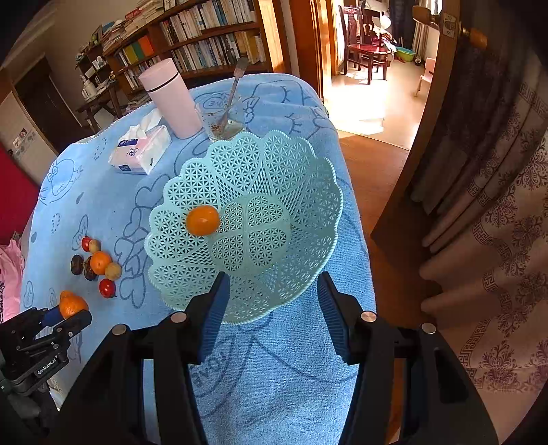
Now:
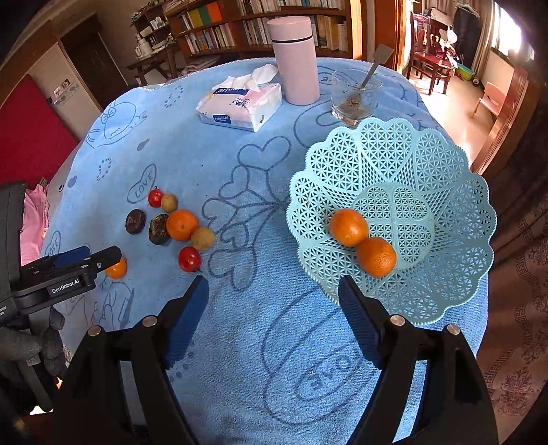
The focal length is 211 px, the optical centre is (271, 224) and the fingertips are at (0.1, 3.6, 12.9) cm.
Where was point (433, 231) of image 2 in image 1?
[288, 231]
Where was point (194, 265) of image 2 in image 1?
[109, 293]
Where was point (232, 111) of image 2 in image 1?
[128, 161]
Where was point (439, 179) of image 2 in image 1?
[292, 177]
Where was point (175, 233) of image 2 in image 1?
[96, 270]
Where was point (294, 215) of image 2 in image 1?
[153, 241]
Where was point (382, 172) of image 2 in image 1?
[238, 187]
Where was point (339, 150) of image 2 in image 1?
[195, 179]
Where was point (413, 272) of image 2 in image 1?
[264, 275]
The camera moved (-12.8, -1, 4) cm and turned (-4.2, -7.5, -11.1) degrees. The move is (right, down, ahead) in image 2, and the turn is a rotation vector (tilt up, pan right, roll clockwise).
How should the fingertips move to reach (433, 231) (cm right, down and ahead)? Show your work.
Same point in image 1: (288, 231)
Lens distortion: too large to triangulate
Depth ≈ 17.9 cm
Right of the camera ≈ 17.5 cm
Down from the camera ≈ 0.8 cm
From the fingertips = (right, down, depth) − fingertips = (17.5, 0.8, 17.9) − (0.1, 3.6, 12.9) = (17.4, -2.8, 5.0) cm
Between the fingers? no
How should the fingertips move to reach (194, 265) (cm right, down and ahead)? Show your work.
Same point in image 1: (109, 293)
Lens distortion: too large to triangulate
Depth ≈ 21.5 cm
Right of the camera ≈ -8.4 cm
Down from the camera ≈ 4.5 cm
From the fingertips = (right, down, depth) − fingertips = (-8.4, 4.5, 21.5) − (0.1, 3.6, 12.9) = (-8.5, 0.9, 8.6) cm
Between the fingers? no
